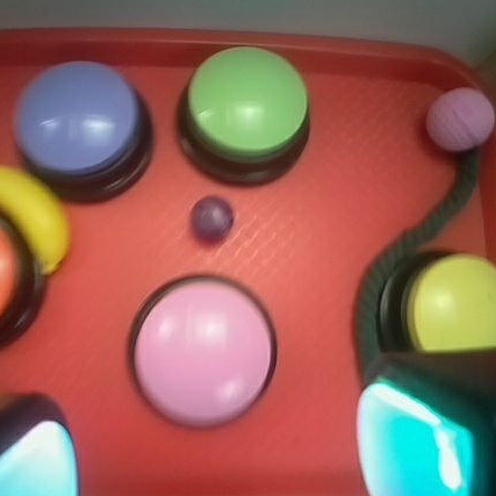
Input: What's the small glossy dark purple ball near x=213, y=217's width?
Output: 25 mm
Input: What gripper opening do I need for the purple button near x=79, y=115?
Output: 86 mm
Input: Tell me the distance from the camera to the red tray near x=321, y=345.
Output: 238 mm
Input: What is the direct line distance between the purple button near x=79, y=115 and the small glossy dark purple ball near x=213, y=217?
Output: 99 mm
Input: Range to the small glossy dark purple ball near x=213, y=217?
Output: 226 mm
